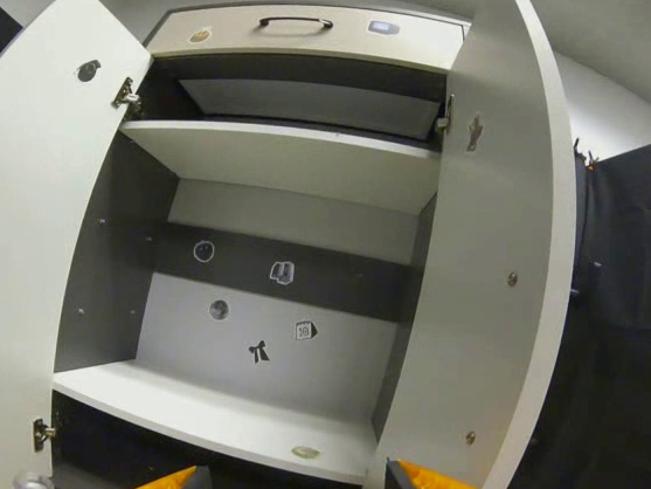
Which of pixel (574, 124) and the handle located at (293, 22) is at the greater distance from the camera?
Of pixel (574, 124) and the handle located at (293, 22), the more distant from the viewpoint is pixel (574, 124).
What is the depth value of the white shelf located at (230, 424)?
Measured from the camera, the white shelf located at (230, 424) is 451 mm away.
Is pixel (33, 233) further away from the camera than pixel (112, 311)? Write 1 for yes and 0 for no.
0
